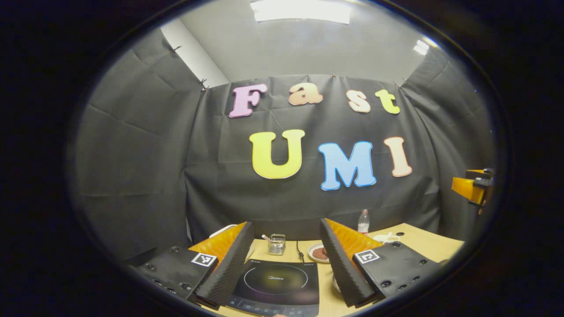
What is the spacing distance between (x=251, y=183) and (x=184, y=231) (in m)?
0.648

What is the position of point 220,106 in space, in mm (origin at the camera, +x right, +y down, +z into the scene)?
(-513, -511, 1010)

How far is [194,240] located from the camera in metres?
0.773

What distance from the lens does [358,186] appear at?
751 millimetres

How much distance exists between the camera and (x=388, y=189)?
70.4cm

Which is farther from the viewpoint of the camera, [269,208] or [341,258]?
[269,208]

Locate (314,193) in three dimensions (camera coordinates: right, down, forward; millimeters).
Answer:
(188, 218, 782)

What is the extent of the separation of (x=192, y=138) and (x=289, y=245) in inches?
41.75

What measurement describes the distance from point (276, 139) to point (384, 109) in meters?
0.950

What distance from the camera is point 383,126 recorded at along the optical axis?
0.828 m

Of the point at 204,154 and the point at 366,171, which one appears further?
the point at 204,154

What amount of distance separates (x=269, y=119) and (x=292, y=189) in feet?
1.809

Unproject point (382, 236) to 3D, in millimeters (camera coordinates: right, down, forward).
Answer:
(566, 481, 526)

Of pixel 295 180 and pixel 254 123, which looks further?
pixel 254 123

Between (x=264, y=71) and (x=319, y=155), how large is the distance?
2355mm

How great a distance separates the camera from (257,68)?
6.808 ft

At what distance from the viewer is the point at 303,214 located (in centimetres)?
76.3

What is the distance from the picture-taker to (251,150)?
34.17 inches

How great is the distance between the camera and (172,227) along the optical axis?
593mm

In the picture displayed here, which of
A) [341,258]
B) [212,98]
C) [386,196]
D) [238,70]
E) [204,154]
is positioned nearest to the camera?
[341,258]

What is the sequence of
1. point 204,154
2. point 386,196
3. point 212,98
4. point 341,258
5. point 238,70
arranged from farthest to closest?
1. point 238,70
2. point 212,98
3. point 204,154
4. point 386,196
5. point 341,258

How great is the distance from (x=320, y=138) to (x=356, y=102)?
1.610 feet

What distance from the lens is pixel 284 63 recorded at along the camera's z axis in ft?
6.244
